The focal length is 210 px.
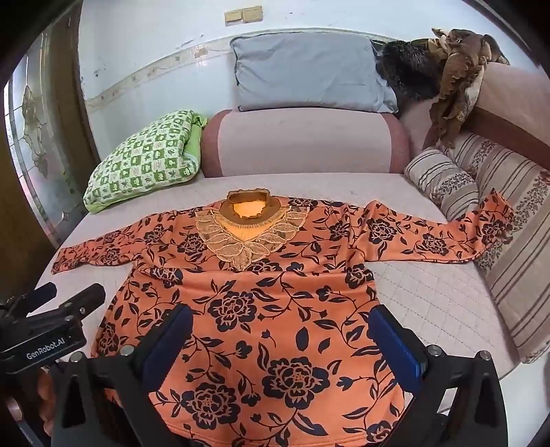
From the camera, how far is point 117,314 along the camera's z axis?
288mm

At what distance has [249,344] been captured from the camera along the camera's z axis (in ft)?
0.848

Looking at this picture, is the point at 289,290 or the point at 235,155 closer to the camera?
the point at 289,290

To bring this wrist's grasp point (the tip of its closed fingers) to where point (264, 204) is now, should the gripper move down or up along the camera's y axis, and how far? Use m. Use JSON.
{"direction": "up", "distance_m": 0.126}

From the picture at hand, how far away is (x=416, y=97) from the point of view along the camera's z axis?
23.12 inches

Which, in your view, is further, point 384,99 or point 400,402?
point 384,99

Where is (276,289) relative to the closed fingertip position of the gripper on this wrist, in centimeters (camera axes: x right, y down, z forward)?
(-0.4, 3.9, 19.5)

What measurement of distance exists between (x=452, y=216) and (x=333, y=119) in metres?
0.507

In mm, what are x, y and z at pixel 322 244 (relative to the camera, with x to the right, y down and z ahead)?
(83, 7, 398)

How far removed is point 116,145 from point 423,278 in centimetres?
156.7

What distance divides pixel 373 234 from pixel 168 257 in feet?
1.399

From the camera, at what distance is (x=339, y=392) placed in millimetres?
200

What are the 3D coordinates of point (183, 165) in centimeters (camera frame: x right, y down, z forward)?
(-31.5, -24.8, 62.2)

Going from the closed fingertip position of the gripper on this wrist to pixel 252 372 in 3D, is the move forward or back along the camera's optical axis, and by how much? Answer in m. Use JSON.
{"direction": "forward", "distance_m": 0.099}

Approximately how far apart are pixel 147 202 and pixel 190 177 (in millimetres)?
172

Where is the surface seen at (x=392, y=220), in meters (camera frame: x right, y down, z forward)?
(0.267, -0.049, 0.448)

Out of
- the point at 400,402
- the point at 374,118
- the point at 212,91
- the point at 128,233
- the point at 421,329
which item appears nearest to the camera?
the point at 400,402

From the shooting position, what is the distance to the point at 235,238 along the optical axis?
1.414 feet

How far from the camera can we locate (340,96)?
644 mm

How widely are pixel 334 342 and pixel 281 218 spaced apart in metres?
0.295

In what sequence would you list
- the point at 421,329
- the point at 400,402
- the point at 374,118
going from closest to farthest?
the point at 400,402
the point at 421,329
the point at 374,118

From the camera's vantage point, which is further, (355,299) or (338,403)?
(355,299)

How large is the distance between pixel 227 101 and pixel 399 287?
98.3cm

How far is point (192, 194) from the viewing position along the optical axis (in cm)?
61.9

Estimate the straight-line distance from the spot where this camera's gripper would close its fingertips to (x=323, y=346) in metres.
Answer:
0.165

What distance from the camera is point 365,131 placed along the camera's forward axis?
63.4cm

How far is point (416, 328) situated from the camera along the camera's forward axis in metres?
0.249
